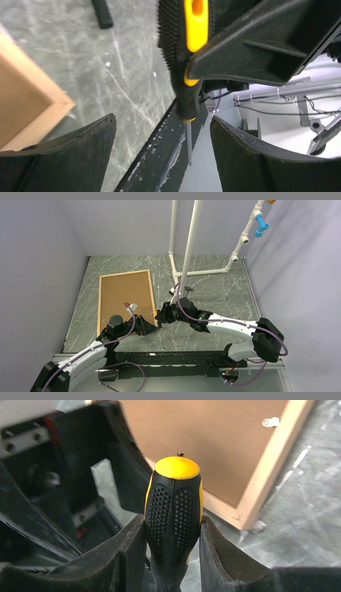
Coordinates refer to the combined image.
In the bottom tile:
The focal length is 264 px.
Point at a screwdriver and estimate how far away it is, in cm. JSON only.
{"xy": [173, 513], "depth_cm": 12.3}
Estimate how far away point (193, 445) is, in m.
0.315
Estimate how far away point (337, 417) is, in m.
0.229
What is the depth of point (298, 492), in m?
0.243
